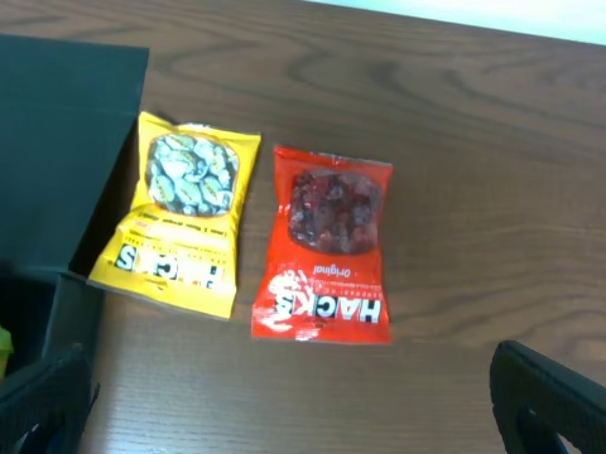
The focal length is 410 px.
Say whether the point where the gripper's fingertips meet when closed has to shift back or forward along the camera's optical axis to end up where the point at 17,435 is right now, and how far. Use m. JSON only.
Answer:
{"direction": "back", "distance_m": 0.023}

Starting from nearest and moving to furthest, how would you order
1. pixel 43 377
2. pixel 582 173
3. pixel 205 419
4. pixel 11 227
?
pixel 43 377, pixel 11 227, pixel 205 419, pixel 582 173

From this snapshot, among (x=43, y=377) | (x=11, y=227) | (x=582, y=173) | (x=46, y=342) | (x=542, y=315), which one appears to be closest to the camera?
(x=43, y=377)

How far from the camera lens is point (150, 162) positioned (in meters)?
0.35

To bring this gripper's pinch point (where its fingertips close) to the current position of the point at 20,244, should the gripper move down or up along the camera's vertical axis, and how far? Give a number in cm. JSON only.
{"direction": "up", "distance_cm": 2.3}

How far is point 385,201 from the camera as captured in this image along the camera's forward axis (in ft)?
1.30

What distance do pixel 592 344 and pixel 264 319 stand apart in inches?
11.88

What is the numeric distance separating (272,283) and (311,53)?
9.84 inches

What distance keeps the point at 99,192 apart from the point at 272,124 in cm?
17.5

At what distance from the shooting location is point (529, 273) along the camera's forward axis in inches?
15.59

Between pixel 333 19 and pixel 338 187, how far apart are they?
21.3cm

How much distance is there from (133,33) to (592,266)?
51.5cm

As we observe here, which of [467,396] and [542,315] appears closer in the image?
[467,396]

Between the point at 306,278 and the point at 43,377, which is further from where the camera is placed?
the point at 306,278

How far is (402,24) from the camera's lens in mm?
458

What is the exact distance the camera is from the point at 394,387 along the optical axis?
352mm

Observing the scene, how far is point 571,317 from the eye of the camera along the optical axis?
389 mm

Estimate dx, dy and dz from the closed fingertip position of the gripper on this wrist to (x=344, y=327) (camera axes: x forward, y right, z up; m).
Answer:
(0.247, 0.038, -0.049)

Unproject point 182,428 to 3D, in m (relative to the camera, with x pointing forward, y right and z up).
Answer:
(0.322, -0.097, -0.161)

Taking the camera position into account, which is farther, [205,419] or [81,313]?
[205,419]

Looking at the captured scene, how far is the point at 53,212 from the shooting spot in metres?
0.29

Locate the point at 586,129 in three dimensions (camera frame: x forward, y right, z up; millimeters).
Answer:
(449, 304, 105)

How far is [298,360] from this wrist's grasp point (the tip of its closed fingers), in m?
0.27

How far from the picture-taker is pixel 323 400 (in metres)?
0.34

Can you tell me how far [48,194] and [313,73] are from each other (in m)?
0.28

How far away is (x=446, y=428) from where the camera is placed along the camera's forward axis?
1.144ft

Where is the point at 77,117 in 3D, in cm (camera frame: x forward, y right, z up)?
(37.0, -21.0, 10.2)
